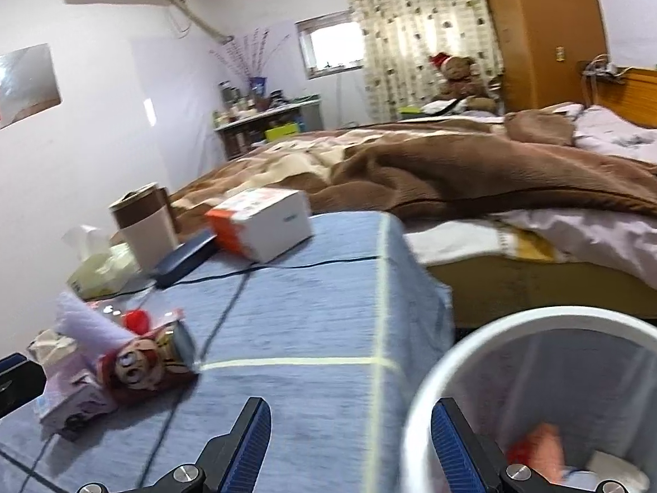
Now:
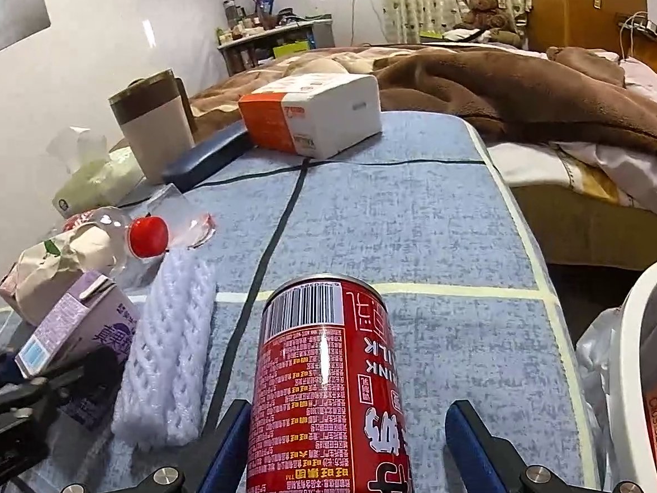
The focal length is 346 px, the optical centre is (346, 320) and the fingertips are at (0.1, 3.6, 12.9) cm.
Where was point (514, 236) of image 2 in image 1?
[372, 318]
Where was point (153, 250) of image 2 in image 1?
[139, 334]
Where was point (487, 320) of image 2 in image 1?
[323, 379]
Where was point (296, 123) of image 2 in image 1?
[242, 236]
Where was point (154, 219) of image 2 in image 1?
[140, 312]
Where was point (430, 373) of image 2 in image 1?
[278, 411]
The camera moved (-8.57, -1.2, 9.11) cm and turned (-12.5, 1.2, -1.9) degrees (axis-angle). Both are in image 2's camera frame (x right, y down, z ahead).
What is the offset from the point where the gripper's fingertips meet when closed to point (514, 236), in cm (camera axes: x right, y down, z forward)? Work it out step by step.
In image 1: (372, 318)
Lens distortion: too large to triangulate
Depth ≈ 18.7 cm
Right of the camera ≈ 10.2 cm
Down from the camera ≈ -5.1 cm
From the fingertips = (right, down, depth) - fingertips = (10.2, -5.1, 18.7) - (0.1, 3.6, 12.9) = (10.1, -8.7, 5.8) cm
Is that point where the fingertips would close? no
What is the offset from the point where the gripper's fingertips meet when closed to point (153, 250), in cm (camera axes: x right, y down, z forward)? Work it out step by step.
In image 1: (139, 334)
Lens distortion: too large to triangulate
Depth ≈ 21.2 cm
Right of the camera ≈ -13.6 cm
Down from the camera ≈ -5.0 cm
From the fingertips = (right, down, depth) - fingertips = (-13.6, -5.0, 21.2) - (0.1, 3.6, 12.9) = (-13.7, -8.6, 8.3) cm
Is that point where the fingertips would close? no
